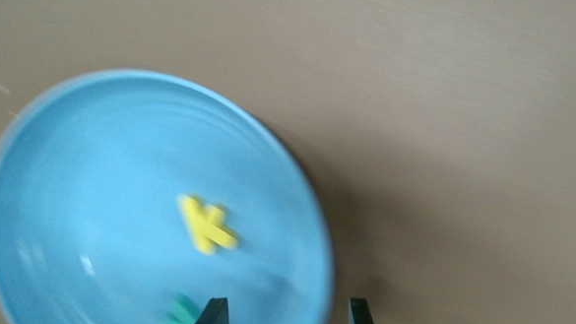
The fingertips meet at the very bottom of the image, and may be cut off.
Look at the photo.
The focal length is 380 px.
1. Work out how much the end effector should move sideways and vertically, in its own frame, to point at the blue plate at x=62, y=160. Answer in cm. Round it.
13 left; 7 up
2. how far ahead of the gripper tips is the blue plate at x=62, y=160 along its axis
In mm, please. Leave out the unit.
56
